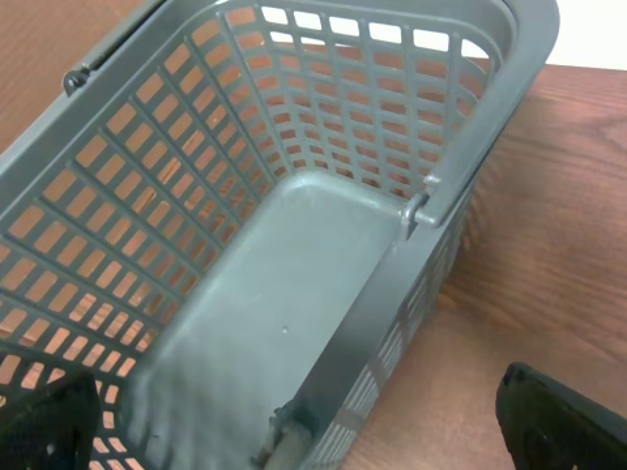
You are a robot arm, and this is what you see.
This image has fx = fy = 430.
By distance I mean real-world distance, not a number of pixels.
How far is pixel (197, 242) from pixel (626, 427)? 43.3 centimeters
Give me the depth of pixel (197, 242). 46.2 centimeters
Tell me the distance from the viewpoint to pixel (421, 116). 37.3 centimeters
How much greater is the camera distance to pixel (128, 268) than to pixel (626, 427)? 33.0 centimeters
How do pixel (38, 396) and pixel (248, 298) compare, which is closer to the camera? pixel (38, 396)
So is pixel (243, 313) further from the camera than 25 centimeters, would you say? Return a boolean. true
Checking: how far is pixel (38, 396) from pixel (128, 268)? 34.9 centimeters
